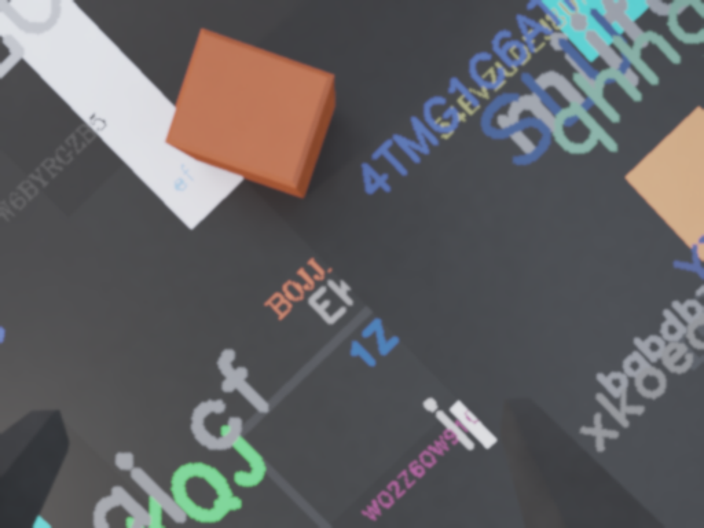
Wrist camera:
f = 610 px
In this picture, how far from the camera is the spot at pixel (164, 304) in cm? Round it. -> The depth is 17 cm.
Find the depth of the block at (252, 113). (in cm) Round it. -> The depth is 14 cm.
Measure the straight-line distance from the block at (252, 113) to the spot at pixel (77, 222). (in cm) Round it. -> About 7 cm, straight-line.
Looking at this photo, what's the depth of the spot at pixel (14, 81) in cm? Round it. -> It's about 17 cm away.
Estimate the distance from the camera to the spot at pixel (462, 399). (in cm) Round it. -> About 18 cm from the camera.
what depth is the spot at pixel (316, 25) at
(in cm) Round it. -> 17 cm or so.
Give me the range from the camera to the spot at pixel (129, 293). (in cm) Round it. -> Roughly 17 cm.
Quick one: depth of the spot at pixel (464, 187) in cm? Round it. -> Its depth is about 17 cm.
